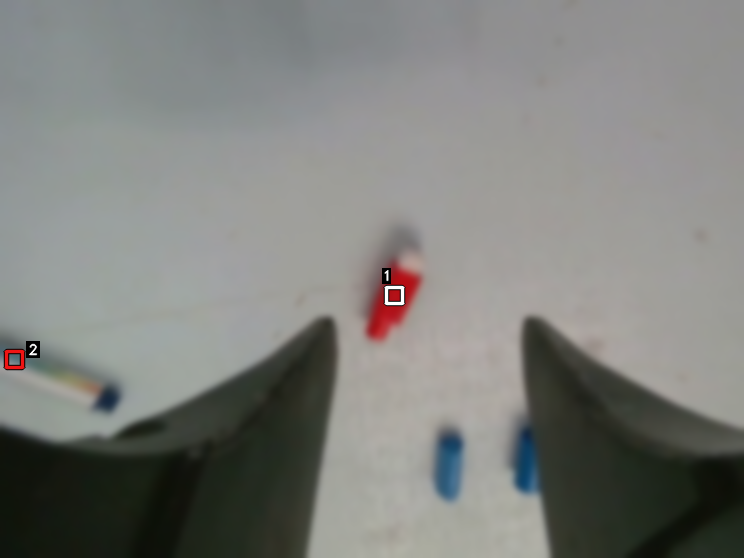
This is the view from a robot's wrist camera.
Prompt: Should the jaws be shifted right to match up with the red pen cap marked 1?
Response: no

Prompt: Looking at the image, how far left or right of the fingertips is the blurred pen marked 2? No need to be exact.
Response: left by 0.16 m

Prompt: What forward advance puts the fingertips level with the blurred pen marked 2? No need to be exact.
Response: 0.02 m

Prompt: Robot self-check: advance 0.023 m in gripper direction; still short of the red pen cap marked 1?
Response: yes

